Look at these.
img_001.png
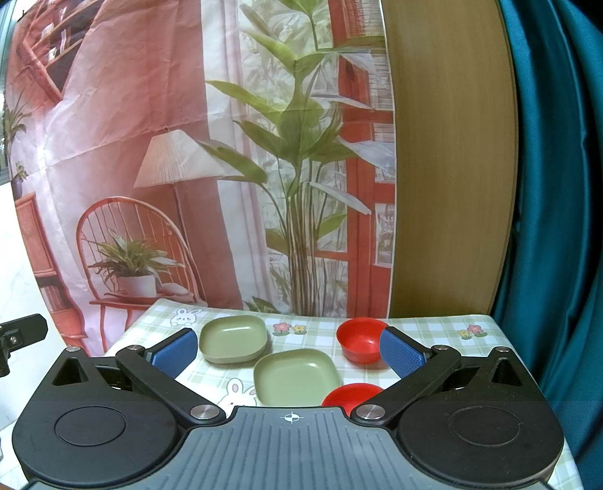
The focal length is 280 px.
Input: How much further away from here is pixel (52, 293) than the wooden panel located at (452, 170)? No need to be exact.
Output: Looks like 25 cm.
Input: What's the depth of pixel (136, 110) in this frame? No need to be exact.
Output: Roughly 53 cm.
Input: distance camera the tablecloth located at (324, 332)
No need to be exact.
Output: It's about 63 cm away.
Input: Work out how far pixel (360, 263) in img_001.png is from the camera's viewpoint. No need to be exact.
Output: Somewhere near 65 cm.
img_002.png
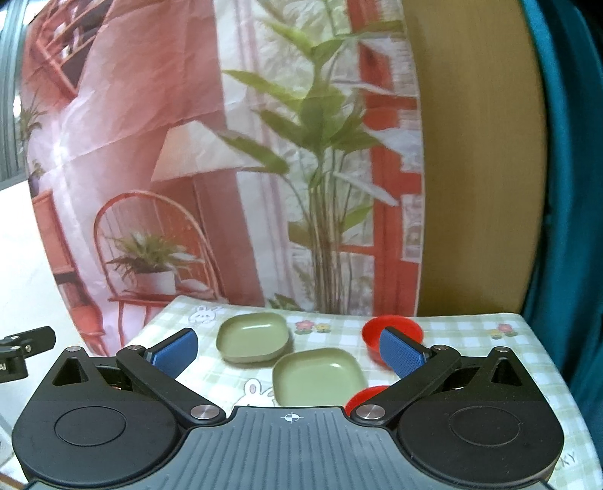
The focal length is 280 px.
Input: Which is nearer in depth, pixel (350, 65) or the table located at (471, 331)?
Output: Pixel (350, 65) sits closer.
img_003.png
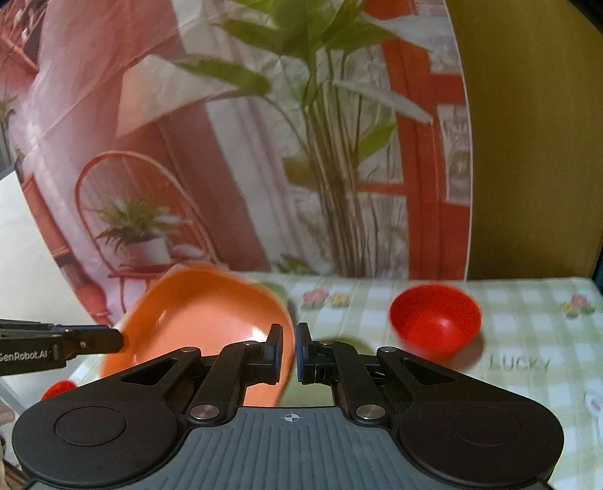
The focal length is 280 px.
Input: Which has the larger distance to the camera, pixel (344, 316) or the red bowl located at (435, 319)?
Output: Pixel (344, 316) is deeper.
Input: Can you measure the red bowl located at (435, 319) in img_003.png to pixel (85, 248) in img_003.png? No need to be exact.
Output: Approximately 92 cm.
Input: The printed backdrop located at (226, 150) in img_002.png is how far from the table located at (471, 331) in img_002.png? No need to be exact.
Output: roughly 66 cm
